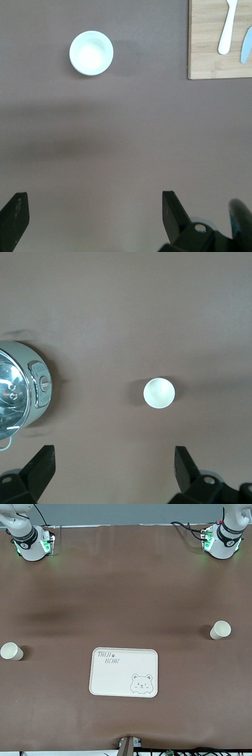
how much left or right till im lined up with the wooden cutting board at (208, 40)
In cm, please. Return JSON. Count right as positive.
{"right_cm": 21.6}
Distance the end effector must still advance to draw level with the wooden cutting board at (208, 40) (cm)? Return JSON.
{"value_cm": 31.9}
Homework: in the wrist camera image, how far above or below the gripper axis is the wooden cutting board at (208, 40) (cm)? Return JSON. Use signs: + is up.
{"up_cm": 17.1}
